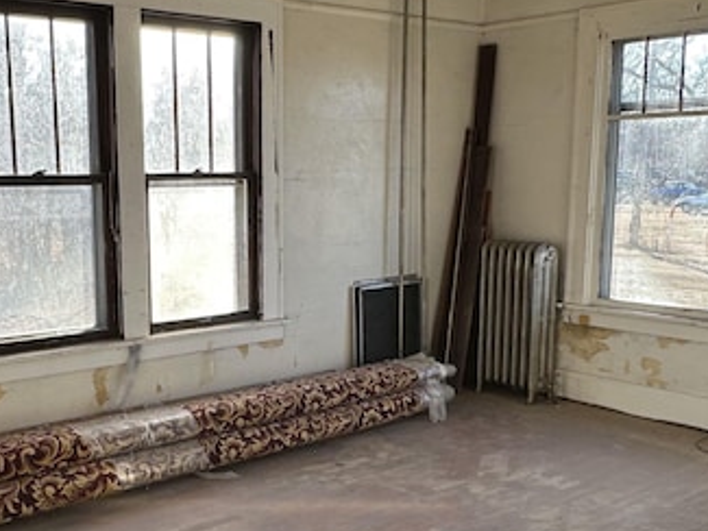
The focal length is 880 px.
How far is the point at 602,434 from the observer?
5.16m

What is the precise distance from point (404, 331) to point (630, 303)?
4.56 feet

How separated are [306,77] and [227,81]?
0.51 m

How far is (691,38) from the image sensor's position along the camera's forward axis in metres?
5.19

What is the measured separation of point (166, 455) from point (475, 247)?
2.72m

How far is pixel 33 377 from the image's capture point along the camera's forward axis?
161 inches

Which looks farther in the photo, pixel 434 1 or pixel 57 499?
pixel 434 1

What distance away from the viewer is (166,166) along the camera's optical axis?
459 centimetres

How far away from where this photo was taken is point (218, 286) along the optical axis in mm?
4930

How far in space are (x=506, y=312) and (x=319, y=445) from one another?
1665 millimetres

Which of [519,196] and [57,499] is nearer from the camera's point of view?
[57,499]

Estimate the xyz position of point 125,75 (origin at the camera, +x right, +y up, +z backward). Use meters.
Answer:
(-1.12, 0.93, -4.28)

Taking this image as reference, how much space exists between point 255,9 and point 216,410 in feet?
7.10

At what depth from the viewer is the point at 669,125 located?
5283 mm

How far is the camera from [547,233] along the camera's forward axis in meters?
5.85

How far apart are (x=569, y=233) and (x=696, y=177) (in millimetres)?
825

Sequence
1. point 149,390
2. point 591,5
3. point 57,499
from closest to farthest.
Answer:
point 57,499, point 149,390, point 591,5

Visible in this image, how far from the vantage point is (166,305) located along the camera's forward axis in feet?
15.4

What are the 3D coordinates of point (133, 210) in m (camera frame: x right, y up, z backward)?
(-1.11, 0.28, -4.38)

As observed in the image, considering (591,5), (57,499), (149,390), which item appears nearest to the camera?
(57,499)

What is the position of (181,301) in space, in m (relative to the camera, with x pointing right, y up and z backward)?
(-0.94, -0.20, -4.75)

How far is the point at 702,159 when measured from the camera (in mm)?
5146
